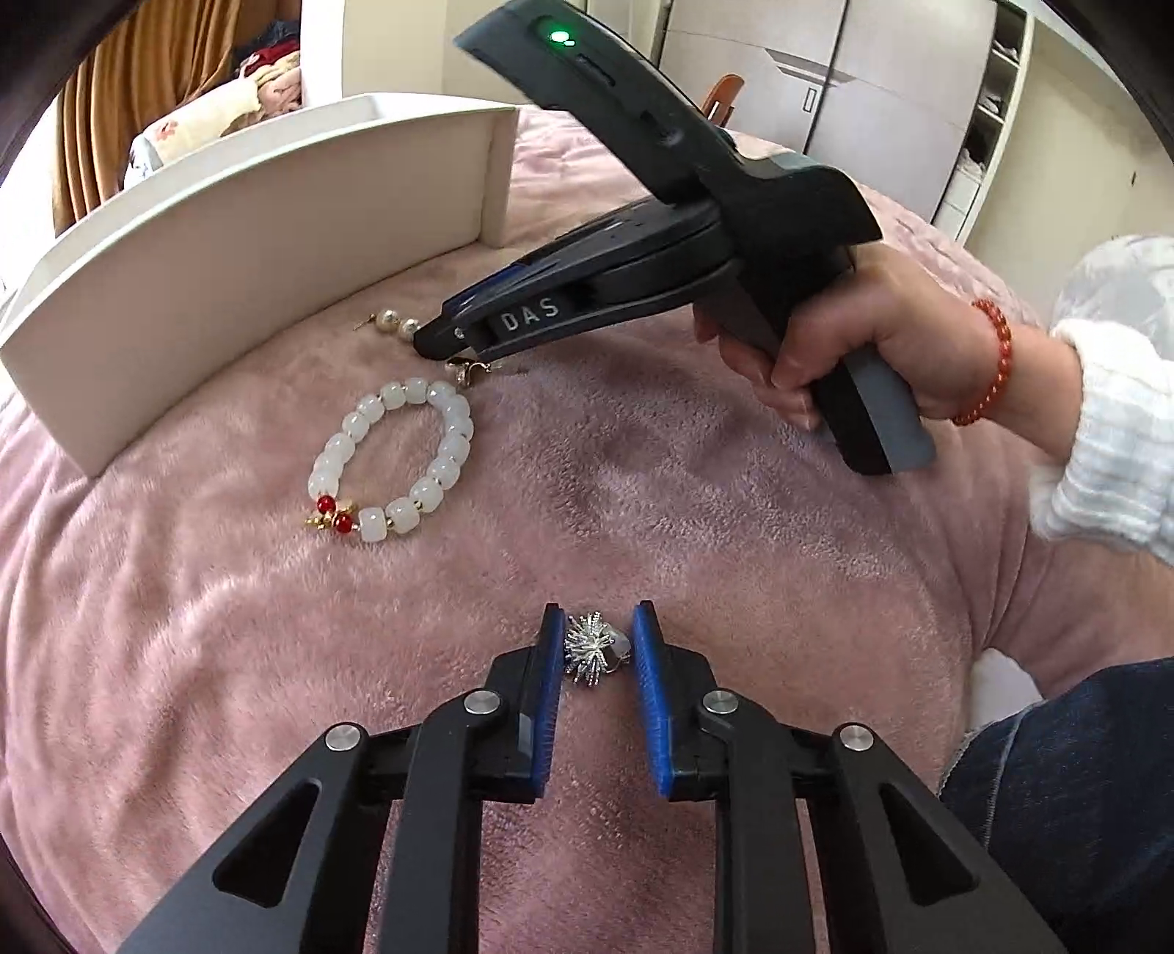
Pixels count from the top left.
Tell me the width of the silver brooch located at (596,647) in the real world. ~1.7cm
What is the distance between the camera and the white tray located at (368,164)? ~14.8cm
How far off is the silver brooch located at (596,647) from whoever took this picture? ~11.4cm
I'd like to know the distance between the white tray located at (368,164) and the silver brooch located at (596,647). ~22.9cm
